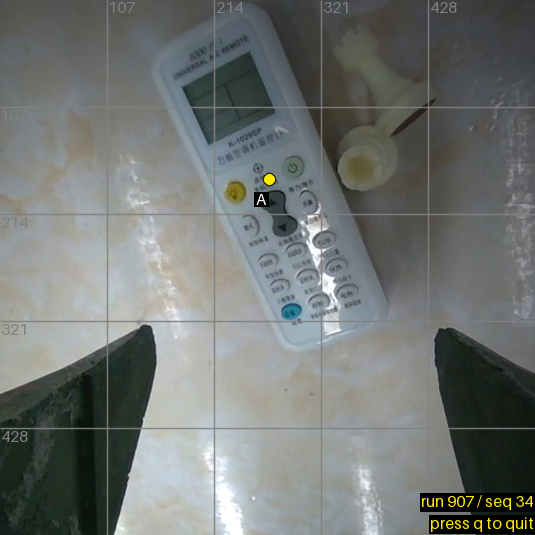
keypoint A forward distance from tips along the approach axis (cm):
6.4
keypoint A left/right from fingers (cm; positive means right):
-1.0
